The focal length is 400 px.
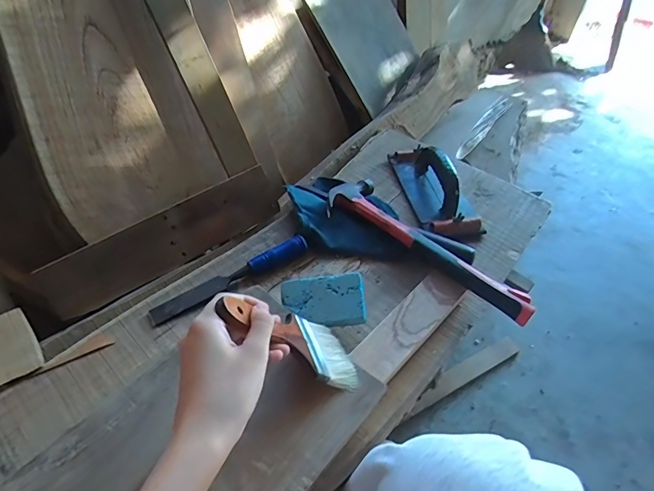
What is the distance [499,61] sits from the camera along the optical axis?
6.282ft

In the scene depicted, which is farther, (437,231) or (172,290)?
(437,231)

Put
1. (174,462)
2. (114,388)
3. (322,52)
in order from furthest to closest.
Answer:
(322,52), (114,388), (174,462)

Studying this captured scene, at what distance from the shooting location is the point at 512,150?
44.45 inches

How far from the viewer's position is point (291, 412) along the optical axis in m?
0.391

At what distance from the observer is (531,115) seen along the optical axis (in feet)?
5.389

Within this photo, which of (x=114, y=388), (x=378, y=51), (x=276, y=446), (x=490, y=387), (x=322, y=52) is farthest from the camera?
(x=378, y=51)

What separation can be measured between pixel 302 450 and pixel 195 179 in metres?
0.436

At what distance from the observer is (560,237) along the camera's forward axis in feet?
3.681

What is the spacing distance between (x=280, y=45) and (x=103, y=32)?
367 millimetres

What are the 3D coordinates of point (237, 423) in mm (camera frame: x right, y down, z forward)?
(-57, 113, 256)

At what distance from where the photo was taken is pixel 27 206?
1.785 ft

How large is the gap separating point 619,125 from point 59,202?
1.777 metres

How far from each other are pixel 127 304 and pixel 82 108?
0.267 metres

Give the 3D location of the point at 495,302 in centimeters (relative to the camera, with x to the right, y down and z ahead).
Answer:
(20.9, 7.0, 50.0)

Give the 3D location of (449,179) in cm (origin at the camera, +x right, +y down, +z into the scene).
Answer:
(19.4, -10.4, 63.7)

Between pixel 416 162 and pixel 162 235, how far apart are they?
1.481ft

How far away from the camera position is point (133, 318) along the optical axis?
1.632 feet

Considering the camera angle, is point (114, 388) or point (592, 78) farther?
point (592, 78)

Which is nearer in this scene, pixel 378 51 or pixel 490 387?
pixel 490 387

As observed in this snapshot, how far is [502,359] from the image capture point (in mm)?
840

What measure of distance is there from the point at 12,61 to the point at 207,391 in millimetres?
489

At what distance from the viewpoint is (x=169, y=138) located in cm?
60.7
